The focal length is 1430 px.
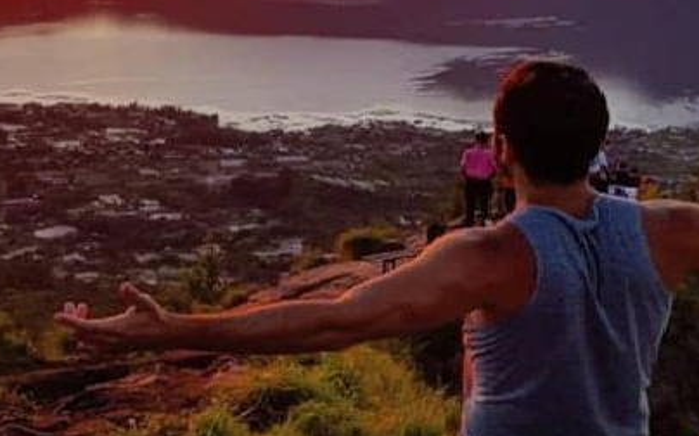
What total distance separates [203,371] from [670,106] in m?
63.3

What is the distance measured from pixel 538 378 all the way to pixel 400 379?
4930 millimetres

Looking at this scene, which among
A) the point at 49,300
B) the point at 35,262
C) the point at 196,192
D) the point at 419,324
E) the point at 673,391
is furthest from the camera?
the point at 196,192

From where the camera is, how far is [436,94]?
70.1 metres

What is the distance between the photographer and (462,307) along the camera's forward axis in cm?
238

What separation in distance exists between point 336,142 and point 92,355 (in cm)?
4748

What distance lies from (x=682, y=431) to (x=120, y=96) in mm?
64846

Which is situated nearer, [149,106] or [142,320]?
[142,320]

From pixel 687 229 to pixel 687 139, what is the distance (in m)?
55.3

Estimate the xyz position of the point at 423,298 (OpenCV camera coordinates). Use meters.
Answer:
(0.12, 0.13, 2.37)

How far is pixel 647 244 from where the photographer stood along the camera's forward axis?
2.48 metres

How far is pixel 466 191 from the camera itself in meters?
11.1

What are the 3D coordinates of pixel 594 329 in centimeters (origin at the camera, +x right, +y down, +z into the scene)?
(41, 19, 242)

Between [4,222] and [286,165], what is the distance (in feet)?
39.2

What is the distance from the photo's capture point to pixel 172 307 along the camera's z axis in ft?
37.3

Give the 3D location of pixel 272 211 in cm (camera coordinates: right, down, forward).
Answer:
(-226, -18, 4203)

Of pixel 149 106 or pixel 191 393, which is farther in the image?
pixel 149 106

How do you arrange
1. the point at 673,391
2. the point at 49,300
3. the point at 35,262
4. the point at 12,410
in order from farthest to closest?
the point at 35,262, the point at 49,300, the point at 673,391, the point at 12,410

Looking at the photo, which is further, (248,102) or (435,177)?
(248,102)

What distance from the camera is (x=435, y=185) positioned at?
143ft

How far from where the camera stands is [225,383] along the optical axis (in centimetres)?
702

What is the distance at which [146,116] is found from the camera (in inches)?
2500

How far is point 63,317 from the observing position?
2460mm
